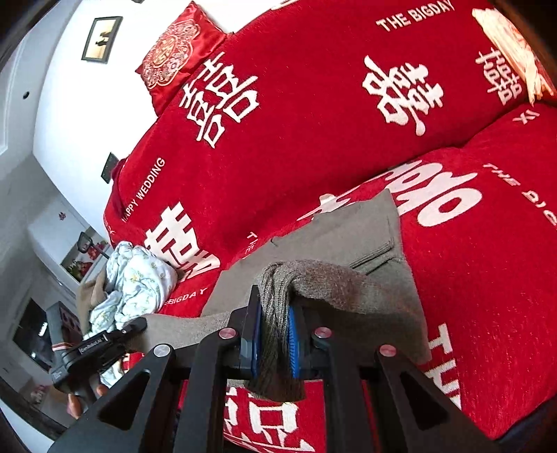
Which is closer to the camera if you compare the grey sweater seen at column 340, row 240 and the point at column 433, row 374? Reply in plain English.
Answer:
Looks like the point at column 433, row 374.
Please report the distance between the lens and the point at column 365, row 188. Reply in plain English.
Answer:
Approximately 45.1 cm.
What depth would a depth sensor at the camera report for the point at column 328, row 317? Reply in plain English.
Answer:
Around 11.3 cm.
the camera and the point at column 236, row 239 more than 150 cm apart? True or false?
Answer:
false
